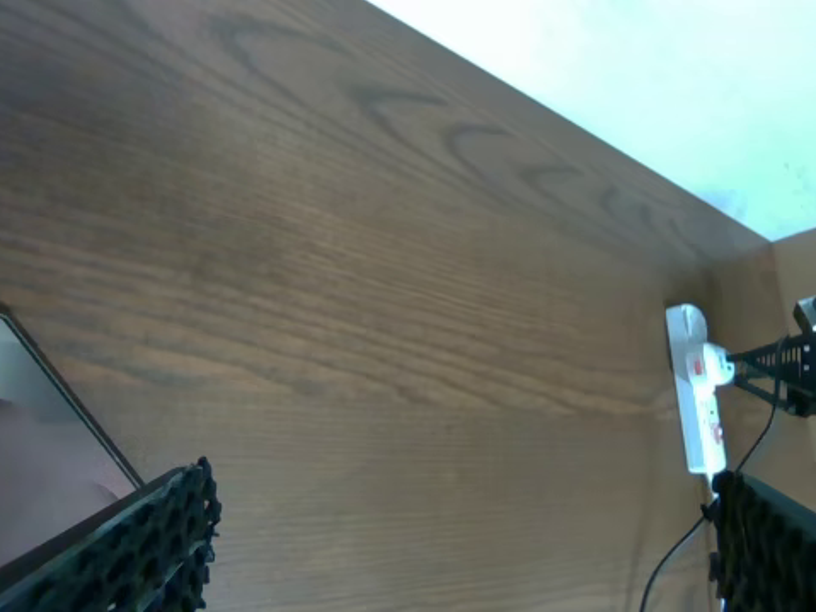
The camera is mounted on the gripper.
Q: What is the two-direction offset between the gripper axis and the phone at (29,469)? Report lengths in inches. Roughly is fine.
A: left 8 and down 4
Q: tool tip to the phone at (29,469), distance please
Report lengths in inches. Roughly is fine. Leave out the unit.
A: 10
